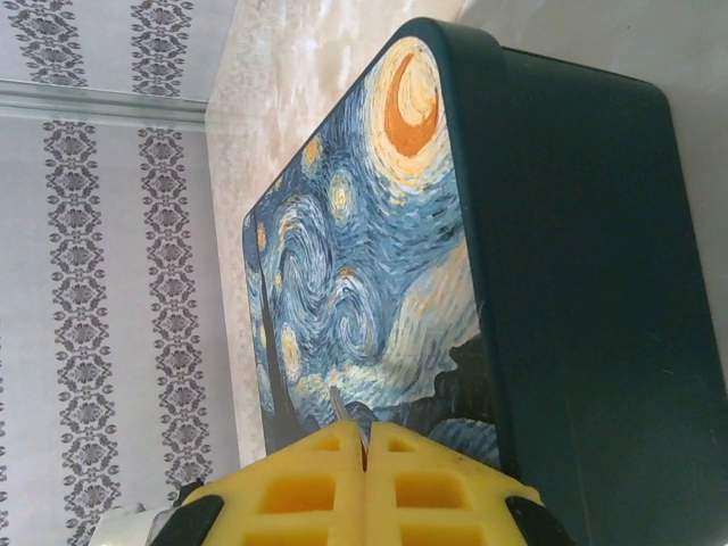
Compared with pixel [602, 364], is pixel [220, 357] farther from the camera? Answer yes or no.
yes
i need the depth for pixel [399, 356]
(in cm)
10.3 cm
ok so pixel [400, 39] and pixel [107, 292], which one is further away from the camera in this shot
pixel [107, 292]
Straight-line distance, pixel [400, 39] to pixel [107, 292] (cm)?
73.4 cm
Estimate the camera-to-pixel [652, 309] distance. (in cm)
9.5 cm
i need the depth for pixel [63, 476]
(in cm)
63.6 cm
